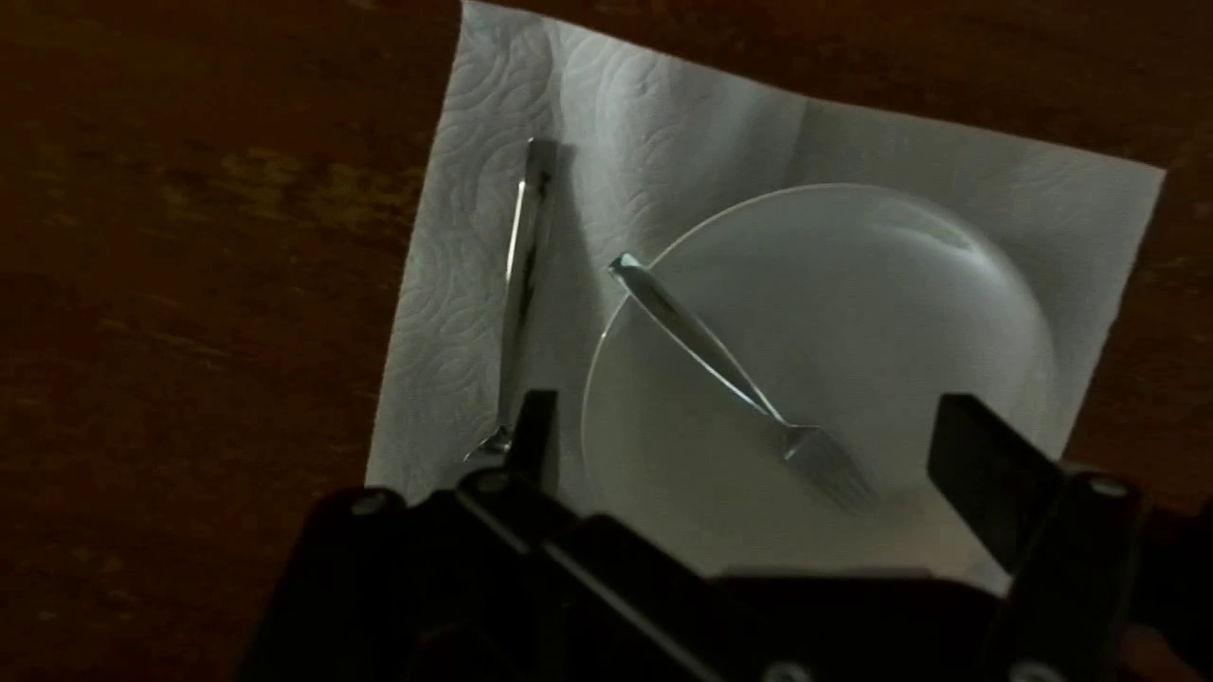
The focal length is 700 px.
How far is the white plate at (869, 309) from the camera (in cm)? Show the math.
Actual span ≈ 21.3 cm
Edge pixels: (591, 368), (1052, 394)
Apparent span = √((1052 - 591)² + (394 - 368)²) = 462 px
Distance from the camera = focal length × actual span / apparent span = 700 × 21.3 / 462 = 32.3 cm
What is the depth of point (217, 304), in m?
0.333
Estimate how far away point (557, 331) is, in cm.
33.3
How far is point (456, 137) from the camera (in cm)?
31.4
